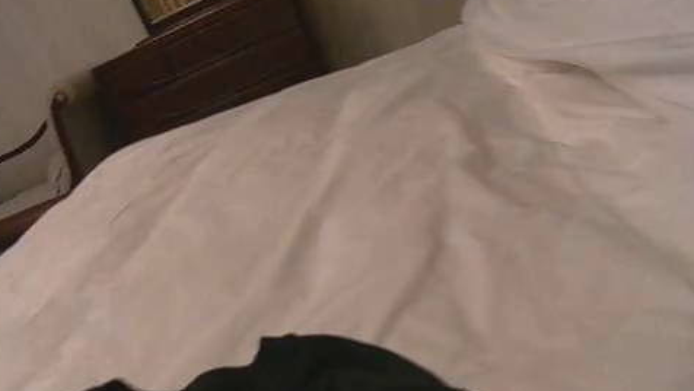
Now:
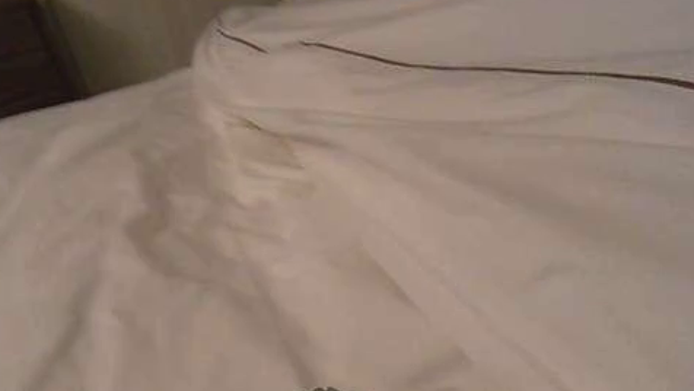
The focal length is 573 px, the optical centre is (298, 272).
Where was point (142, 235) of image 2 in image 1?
[477, 172]
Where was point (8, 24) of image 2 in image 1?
[270, 6]
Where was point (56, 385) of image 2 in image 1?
[432, 292]
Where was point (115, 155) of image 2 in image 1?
[423, 106]
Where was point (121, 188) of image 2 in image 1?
[442, 133]
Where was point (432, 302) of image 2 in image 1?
out of view
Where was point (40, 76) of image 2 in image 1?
[295, 52]
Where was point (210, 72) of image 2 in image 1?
[493, 24]
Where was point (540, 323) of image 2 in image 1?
out of view
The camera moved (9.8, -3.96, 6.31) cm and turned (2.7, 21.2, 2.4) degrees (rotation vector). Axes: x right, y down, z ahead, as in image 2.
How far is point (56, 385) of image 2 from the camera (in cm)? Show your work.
In image 1: (432, 292)
Lens distortion: small
Without the rotation = (432, 292) rotated by (-2.7, -21.2, -2.4) degrees = (218, 318)
Shift in x = 218 - 56 = 162 px
Pixels from centre = 218 - 298 = -80 px
Depth = (focal length × move right - pixels from centre × move ahead) / shift = (573 × 9.8 - (-80) × 6.31) / 162 = (5615.4 - (-504.8)) / 162 = 6120.2 / 162 = 37.8 cm
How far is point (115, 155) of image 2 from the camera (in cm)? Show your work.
In image 1: (423, 106)
Lens distortion: small
Without the rotation = (423, 106) rotated by (-2.7, -21.2, -2.4) degrees = (202, 136)
Shift in x = 202 - 115 = 87 px
Pixels from centre = 202 - 298 = -96 px
Depth = (focal length × move right - pixels from centre × move ahead) / shift = (573 × 9.8 - (-96) × 6.31) / 87 = (5615.4 - (-605.76)) / 87 = 6221.16 / 87 = 71.5 cm
